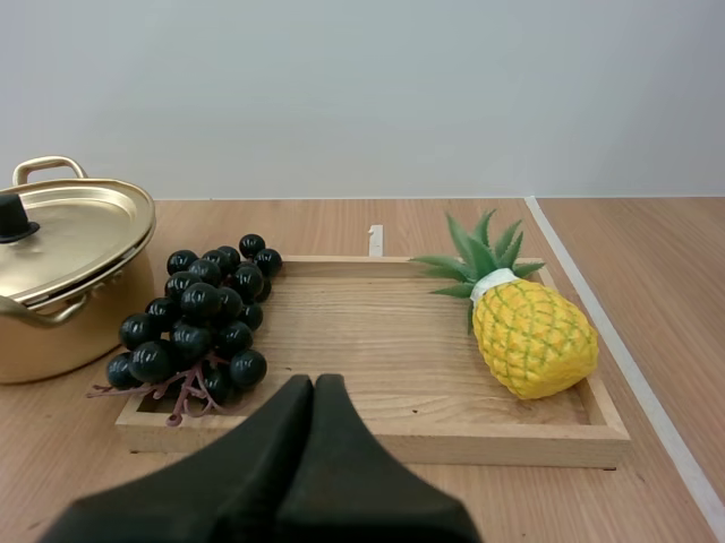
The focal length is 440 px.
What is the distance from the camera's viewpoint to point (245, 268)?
289 mm

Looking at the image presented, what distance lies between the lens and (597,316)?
32.0cm

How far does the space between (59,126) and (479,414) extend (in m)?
0.49

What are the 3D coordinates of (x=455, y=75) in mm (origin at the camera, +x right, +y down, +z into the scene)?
(82, -186, 405)

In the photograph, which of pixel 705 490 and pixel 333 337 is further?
pixel 333 337

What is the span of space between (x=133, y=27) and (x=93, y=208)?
184 mm

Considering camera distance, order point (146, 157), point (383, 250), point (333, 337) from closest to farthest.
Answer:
point (333, 337)
point (383, 250)
point (146, 157)

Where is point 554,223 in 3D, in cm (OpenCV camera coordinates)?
(18.3, -5.1, 42.9)

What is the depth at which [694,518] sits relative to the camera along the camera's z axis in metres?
0.20

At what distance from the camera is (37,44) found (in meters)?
0.40

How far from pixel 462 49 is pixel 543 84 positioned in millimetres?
84

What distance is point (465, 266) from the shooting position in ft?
0.96

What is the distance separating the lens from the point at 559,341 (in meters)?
0.22

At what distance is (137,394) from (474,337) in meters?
0.21

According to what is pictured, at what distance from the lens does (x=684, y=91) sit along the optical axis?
0.41 meters

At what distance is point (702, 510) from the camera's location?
0.680 ft

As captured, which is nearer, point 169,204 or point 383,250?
point 383,250

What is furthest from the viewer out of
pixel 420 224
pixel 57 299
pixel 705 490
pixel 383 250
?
pixel 420 224

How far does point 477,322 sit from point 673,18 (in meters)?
0.34

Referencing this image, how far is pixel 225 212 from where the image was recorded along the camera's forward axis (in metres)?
0.47

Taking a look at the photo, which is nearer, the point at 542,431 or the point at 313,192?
the point at 542,431

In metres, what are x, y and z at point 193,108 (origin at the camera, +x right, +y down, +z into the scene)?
(-0.173, -0.166, 0.432)

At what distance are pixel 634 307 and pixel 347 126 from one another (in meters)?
0.30
